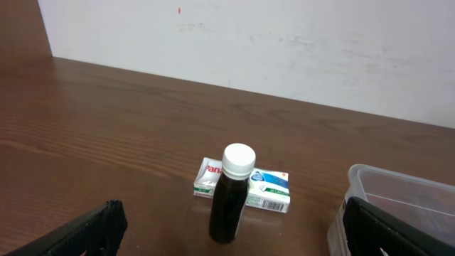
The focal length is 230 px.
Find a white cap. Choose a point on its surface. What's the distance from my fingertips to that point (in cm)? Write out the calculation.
Where the fingertips would meet: at (226, 210), depth ≈ 9.5 cm
White cap: at (239, 156), depth ≈ 20.9 cm
Forward = object depth - fingertip depth = 20.9 - 9.5 = 11.4 cm
Right of the fingertips ≈ 1.1 cm
Down from the fingertips ≈ -0.9 cm
Straight-line distance = √(forward² + right² + down²) = √(11.4² + 1.1² + (-0.9)²) = 11.5 cm
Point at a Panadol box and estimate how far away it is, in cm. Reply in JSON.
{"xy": [269, 195], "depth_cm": 28.1}
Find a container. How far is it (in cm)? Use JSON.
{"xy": [416, 198], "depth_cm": 24.3}
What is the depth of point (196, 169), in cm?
34.5
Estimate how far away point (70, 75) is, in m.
0.557
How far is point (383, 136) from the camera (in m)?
0.510
